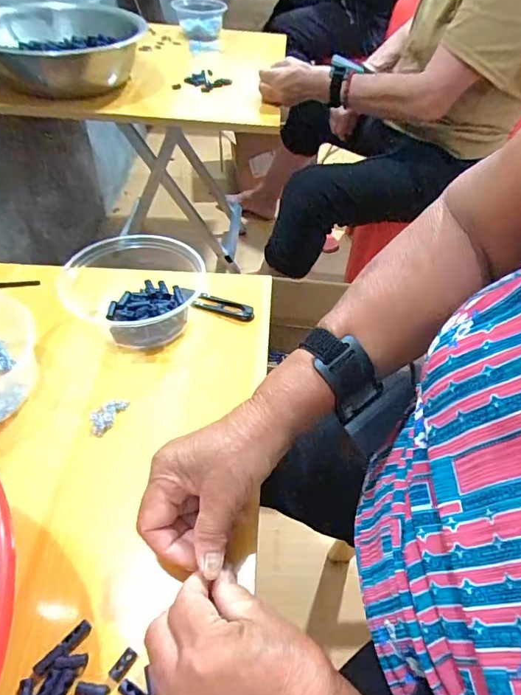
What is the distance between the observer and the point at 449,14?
83.5 centimetres

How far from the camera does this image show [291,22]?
1612 millimetres

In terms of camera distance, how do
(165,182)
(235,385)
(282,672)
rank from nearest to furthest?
1. (282,672)
2. (235,385)
3. (165,182)

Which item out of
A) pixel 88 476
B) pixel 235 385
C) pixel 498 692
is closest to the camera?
pixel 498 692

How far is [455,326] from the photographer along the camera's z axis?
0.237 meters

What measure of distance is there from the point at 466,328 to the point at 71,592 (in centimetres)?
31.5

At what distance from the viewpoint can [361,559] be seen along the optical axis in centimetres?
32.1

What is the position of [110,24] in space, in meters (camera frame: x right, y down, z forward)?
(-0.288, -0.628, 0.967)

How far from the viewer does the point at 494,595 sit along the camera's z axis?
17.4 centimetres

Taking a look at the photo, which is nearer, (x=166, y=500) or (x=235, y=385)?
(x=166, y=500)

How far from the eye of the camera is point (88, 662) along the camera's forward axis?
276mm

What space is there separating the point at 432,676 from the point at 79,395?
35.0 cm

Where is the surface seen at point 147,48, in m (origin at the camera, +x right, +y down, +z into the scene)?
(-0.238, -0.643, 1.055)

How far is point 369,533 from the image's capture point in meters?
0.313

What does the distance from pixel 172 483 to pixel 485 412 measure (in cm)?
20.1

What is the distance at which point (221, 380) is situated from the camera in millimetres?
460

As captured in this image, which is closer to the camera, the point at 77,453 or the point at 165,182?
the point at 77,453

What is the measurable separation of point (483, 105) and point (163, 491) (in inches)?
36.79

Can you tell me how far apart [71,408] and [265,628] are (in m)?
0.257

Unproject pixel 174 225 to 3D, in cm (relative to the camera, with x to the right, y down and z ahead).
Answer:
(-26.1, -37.1, 145.2)

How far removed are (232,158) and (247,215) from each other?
0.347 m

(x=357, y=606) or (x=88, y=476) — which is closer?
(x=88, y=476)

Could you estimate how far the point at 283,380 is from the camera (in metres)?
0.306
